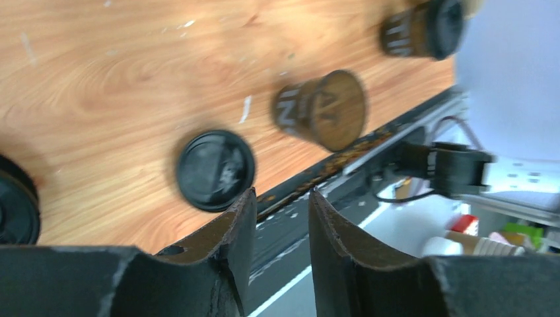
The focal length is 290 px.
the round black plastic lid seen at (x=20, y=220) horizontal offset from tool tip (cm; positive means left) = 17
